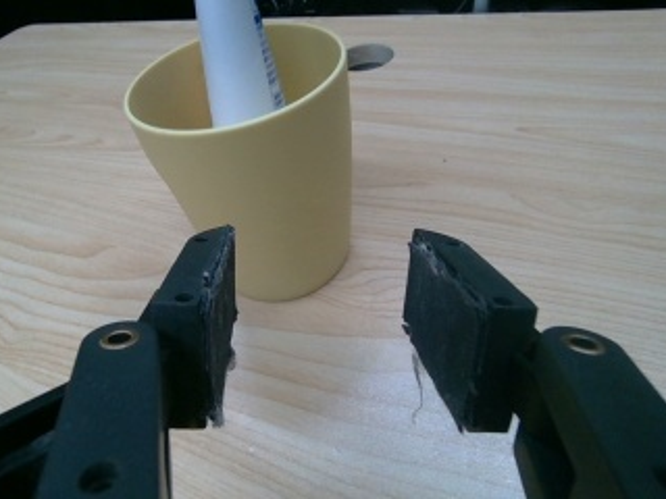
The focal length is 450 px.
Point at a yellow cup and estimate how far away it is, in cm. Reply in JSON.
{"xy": [261, 165], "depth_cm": 15.2}
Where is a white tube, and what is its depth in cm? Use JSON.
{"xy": [234, 57], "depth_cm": 16.2}
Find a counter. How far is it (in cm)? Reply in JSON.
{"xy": [573, 134], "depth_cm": 26.1}
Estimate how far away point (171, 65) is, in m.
0.196
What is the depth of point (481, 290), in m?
0.077
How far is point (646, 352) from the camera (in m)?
0.169
